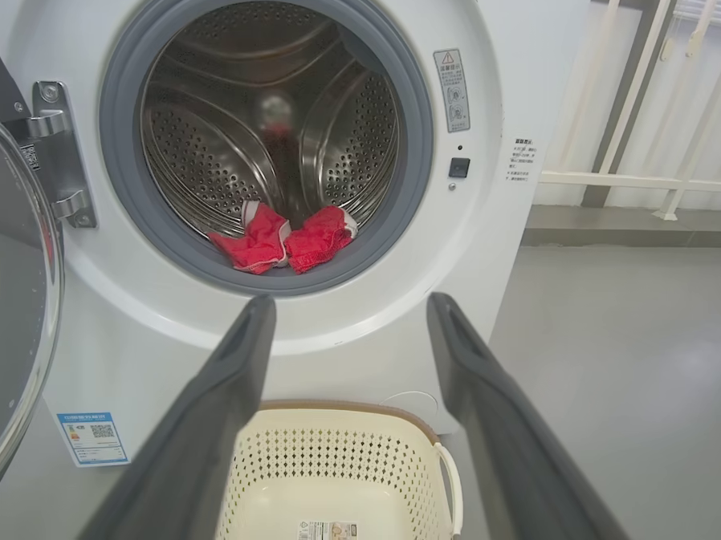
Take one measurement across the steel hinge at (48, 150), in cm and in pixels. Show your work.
Physical size: about 12.0 cm
Edge pixels: (33, 84), (65, 218)
Apparent size = sqrt((65 - 33)^2 + (218 - 84)^2) = 138 px
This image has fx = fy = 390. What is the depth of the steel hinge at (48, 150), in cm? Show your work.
Distance = focal length * physical size / apparent size = 390 * 12.0 / 138 = 33.9 cm
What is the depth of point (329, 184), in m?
0.778
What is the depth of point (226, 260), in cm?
47.1
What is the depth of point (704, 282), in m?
1.204
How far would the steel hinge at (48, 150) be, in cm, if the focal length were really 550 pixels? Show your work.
Distance = focal length * physical size / apparent size = 550 * 12.0 / 138 = 47.8 cm
